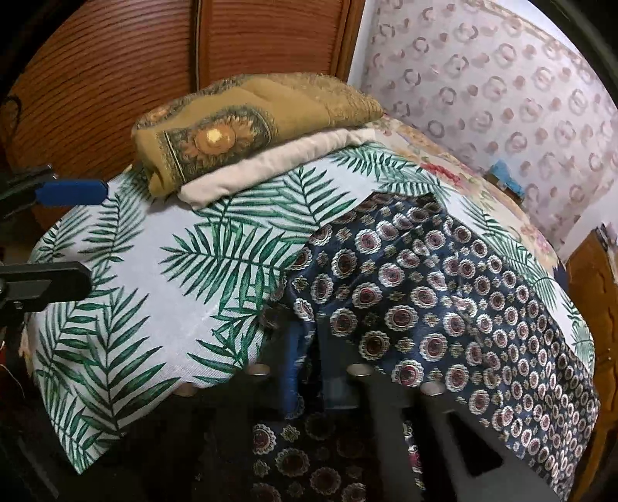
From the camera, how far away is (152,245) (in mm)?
147

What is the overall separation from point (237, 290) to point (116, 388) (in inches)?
3.78

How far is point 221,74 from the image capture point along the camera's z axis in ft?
1.758

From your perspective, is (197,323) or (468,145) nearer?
(197,323)

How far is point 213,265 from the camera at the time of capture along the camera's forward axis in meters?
0.144

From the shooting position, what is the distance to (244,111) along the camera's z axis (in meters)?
0.162

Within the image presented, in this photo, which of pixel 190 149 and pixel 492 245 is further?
pixel 492 245

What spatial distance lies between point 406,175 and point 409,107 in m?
1.772

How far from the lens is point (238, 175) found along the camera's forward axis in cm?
16.6

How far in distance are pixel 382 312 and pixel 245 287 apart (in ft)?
0.253

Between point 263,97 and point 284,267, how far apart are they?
0.159m

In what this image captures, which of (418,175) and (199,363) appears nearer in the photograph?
(199,363)

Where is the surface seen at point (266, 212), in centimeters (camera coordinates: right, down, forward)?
(-3.1, -3.9, 17.3)

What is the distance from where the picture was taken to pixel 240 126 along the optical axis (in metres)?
0.153

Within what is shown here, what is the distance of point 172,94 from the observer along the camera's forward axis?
1.664ft

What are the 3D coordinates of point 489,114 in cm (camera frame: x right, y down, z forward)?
(121.2, -101.8, 105.0)

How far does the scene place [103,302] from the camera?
116 mm

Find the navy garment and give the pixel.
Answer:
(425, 290)
